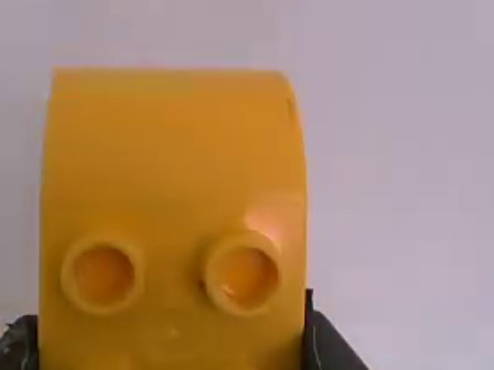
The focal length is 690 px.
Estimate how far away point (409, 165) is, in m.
0.251
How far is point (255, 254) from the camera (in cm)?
8.0
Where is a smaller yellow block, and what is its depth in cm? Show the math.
Pixel: (172, 312)
Edges: (39, 289), (304, 292)
Size in the image = sqrt((304 - 39)**2 + (292 - 289)**2) = 265 px
True size ~ 3.1 cm
Distance from the camera = focal length * true size / size in the image = 690 * 3.1 / 265 = 8.1 cm
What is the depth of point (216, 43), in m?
0.260
